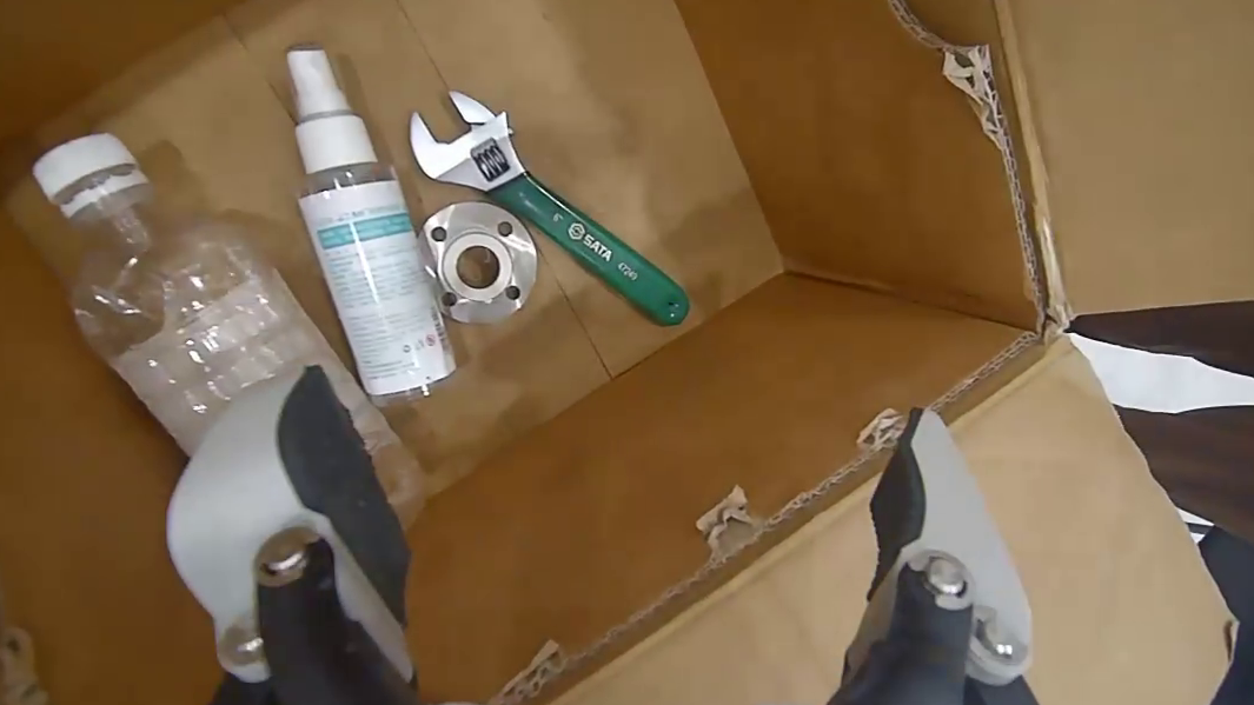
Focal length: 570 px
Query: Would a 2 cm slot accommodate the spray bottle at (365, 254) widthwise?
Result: No
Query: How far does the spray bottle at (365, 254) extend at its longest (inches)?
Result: close to 6 in
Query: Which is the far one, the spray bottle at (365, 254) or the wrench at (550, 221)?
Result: That's the wrench.
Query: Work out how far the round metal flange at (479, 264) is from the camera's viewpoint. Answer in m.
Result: Close to 0.27 m.
